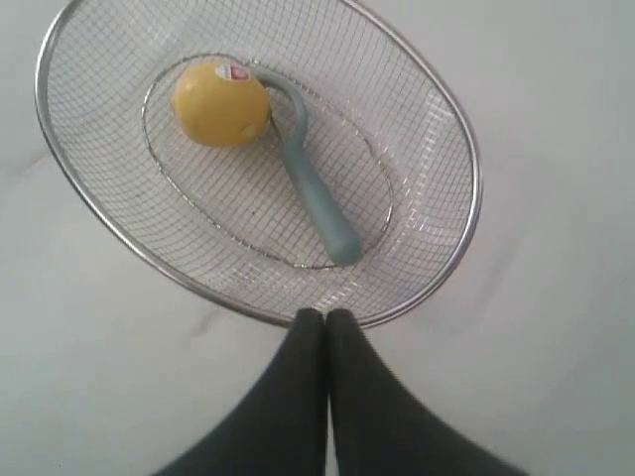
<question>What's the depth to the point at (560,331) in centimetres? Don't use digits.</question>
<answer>thirty-four centimetres</answer>
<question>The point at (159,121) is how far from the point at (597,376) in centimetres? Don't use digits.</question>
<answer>thirty-seven centimetres</answer>
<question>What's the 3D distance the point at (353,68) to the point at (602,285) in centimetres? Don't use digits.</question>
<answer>twenty-four centimetres</answer>
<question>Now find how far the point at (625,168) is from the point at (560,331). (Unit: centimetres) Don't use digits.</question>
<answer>thirteen centimetres</answer>
